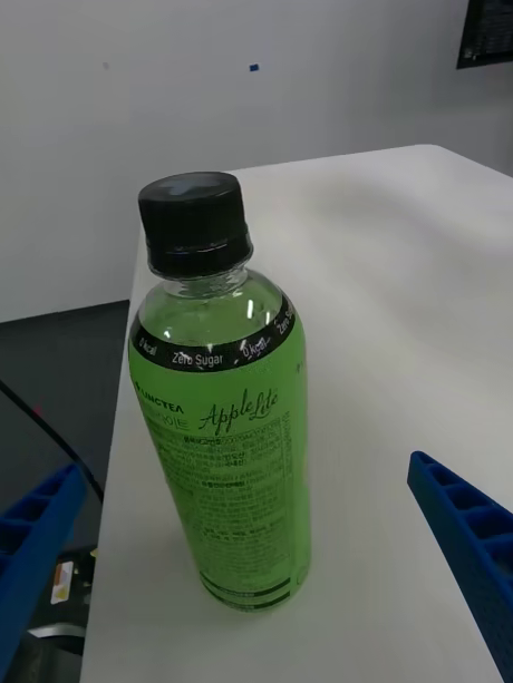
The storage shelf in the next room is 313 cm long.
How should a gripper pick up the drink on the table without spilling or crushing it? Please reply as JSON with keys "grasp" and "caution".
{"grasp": "Close the jaws around the middle of the body and lift straight up, keeping it upright", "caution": "Use gentle, steady force so the sides don't buckle"}
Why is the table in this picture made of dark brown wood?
It isn't; the tabletop is white.
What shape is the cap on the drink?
The cap is a short cylinder with a flat, round top.
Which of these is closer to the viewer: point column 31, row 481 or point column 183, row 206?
Point column 183, row 206.
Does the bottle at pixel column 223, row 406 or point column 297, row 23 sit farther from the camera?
Point column 297, row 23.
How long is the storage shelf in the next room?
313 cm
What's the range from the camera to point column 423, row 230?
576 mm.
